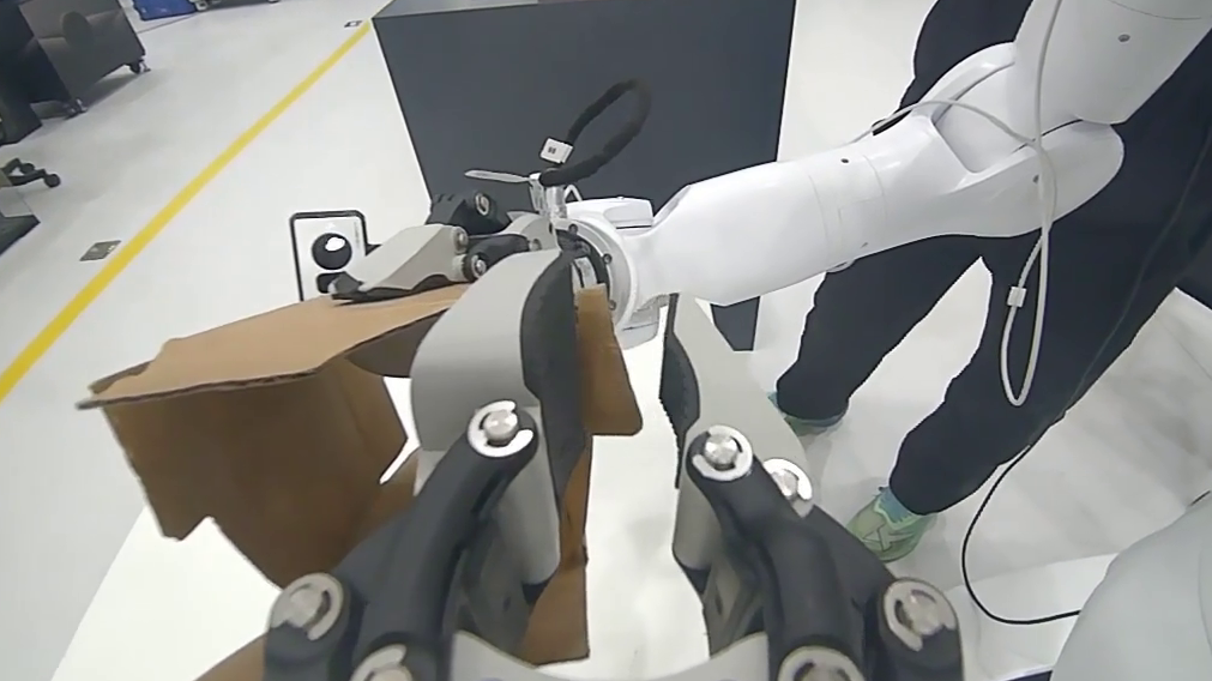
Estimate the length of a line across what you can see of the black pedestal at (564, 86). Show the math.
Real size ≈ 71.1 cm
Edges: (398, 99), (786, 70)
Size in the image = √((786 - 398)² + (99 - 70)²) = 389 px
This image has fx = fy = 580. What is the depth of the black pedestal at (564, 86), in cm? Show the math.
Distance = focal length × real size / size in the image = 580 × 71.1 / 389 = 106.0 cm
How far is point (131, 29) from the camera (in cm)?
347.5
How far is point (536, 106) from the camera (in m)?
1.061
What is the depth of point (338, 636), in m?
0.066
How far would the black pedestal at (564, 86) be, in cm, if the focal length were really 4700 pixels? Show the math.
Distance = focal length × real size / size in the image = 4700 × 71.1 / 389 = 859.0 cm
